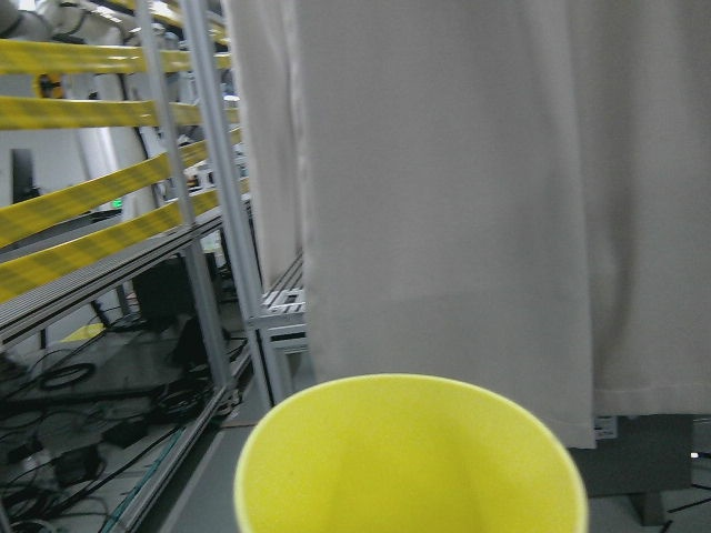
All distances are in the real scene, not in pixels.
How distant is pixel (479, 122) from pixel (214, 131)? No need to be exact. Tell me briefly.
About 393 millimetres.

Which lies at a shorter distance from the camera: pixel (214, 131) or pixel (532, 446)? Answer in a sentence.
Pixel (532, 446) is nearer the lens.

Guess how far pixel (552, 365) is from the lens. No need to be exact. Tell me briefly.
About 783 millimetres.

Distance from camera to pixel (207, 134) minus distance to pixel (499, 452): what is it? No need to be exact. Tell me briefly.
637 millimetres more distance.

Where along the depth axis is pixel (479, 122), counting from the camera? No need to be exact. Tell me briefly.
About 738 millimetres.

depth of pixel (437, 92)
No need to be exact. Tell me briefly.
735 millimetres from the camera.

